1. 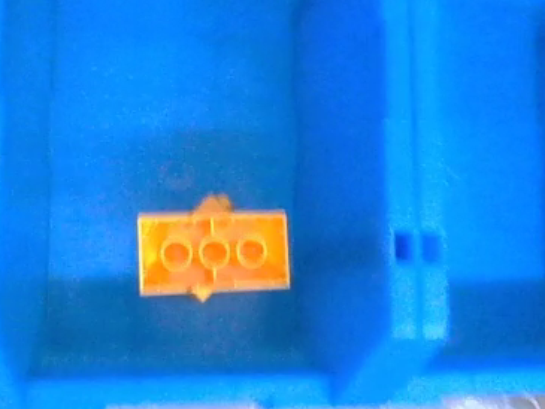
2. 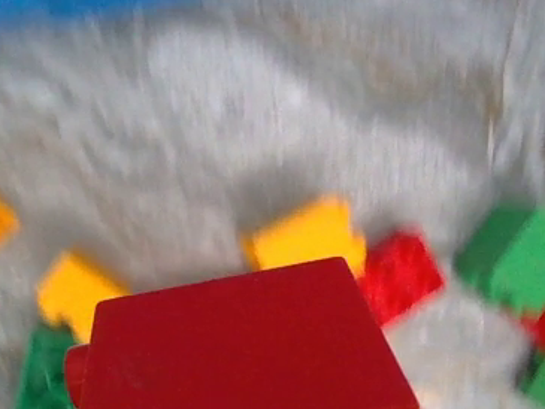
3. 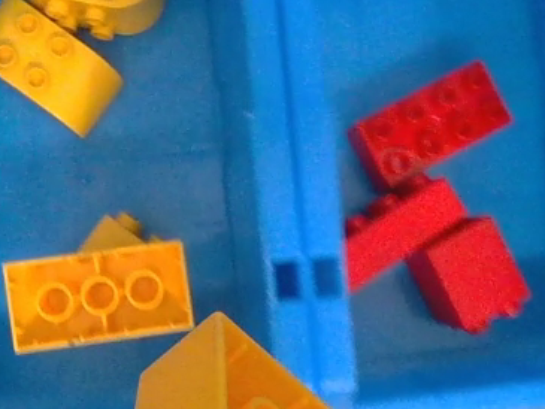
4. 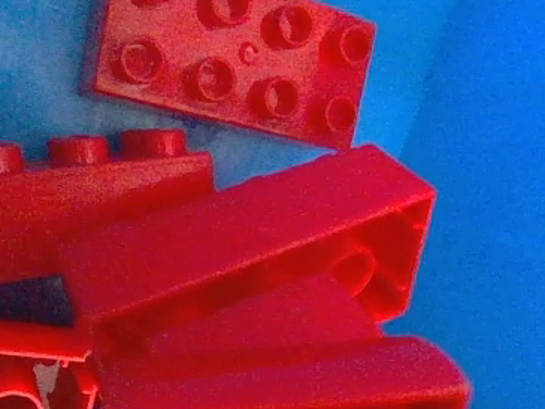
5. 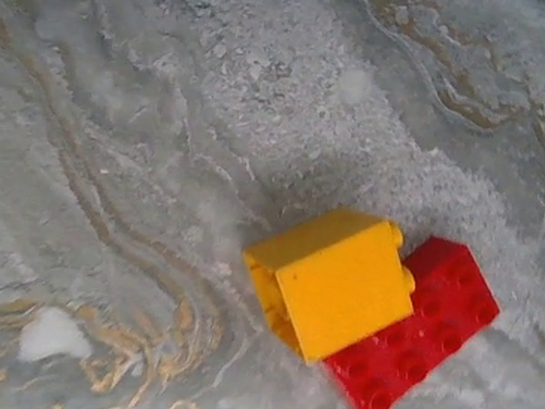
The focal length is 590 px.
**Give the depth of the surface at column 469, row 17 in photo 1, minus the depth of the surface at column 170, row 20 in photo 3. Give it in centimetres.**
9.1 centimeters.

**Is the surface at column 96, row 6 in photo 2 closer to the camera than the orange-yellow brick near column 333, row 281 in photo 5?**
Nope.

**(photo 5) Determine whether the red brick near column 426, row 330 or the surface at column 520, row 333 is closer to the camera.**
The red brick near column 426, row 330.

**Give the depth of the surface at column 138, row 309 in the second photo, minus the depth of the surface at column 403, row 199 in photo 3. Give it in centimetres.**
-17.1 centimeters.

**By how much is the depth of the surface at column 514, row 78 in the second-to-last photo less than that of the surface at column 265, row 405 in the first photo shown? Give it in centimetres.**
8.7 centimeters.

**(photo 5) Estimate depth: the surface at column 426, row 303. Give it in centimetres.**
Roughly 19.6 centimeters.

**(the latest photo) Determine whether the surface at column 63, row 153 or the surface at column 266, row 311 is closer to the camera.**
The surface at column 63, row 153.

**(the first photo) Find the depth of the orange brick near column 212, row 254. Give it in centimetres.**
Roughly 24.6 centimeters.

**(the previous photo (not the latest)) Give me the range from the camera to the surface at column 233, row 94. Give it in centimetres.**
Roughly 12.9 centimeters.

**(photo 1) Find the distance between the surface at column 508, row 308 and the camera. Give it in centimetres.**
Roughly 33.9 centimeters.

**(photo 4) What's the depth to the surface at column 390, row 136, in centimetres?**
Roughly 17.6 centimeters.

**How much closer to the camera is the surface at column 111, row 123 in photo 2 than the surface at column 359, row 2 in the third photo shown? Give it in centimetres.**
3.9 centimeters.

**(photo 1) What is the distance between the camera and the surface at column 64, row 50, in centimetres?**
Roughly 29.8 centimeters.

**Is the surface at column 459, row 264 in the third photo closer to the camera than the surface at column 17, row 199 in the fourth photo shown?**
Nope.

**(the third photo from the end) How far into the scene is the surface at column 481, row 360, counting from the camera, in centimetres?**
Roughly 25.5 centimeters.

